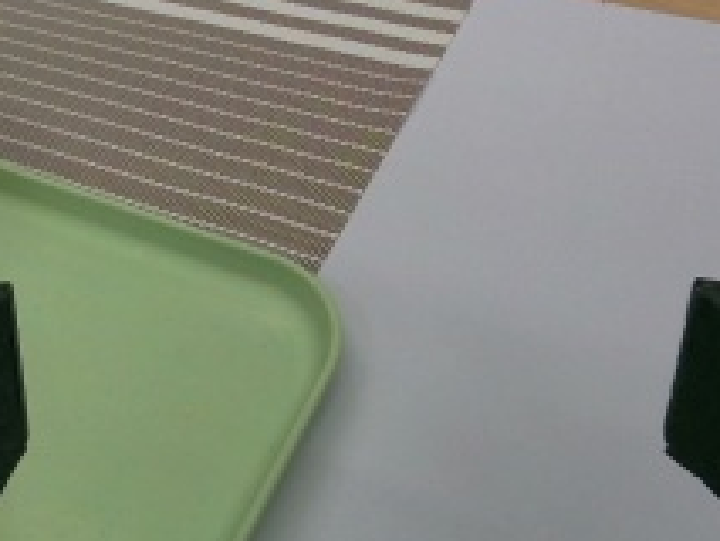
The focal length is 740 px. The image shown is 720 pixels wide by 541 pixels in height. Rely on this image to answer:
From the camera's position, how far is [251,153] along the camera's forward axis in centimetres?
28.8

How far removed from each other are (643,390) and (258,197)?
0.14 metres

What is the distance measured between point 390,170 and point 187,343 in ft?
0.36

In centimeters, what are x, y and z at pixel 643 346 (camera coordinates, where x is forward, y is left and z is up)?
(23.5, -8.6, -2.3)

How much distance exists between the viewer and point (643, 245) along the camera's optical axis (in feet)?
0.87

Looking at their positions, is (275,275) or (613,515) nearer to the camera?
(613,515)

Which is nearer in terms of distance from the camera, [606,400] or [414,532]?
[414,532]

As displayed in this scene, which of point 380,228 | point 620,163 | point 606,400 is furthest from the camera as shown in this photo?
point 620,163

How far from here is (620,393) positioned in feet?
0.73

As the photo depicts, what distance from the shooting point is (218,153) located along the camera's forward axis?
287 mm

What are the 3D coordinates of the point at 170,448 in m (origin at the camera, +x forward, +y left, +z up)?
(0.197, 0.052, -0.049)

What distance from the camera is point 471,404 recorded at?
0.22 metres

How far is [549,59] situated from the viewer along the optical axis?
1.124 ft

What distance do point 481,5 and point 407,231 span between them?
16.8cm

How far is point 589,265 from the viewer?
0.844ft

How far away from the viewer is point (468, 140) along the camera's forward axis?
0.30 m

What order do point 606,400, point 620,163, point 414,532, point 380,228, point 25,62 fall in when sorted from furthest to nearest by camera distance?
1. point 25,62
2. point 620,163
3. point 380,228
4. point 606,400
5. point 414,532

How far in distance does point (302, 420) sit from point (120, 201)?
121mm

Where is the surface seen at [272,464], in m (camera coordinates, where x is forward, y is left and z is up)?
(0.188, 0.023, -0.050)

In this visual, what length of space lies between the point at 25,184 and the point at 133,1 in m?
0.15

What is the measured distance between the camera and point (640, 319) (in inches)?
9.55

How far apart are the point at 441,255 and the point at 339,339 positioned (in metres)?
0.06
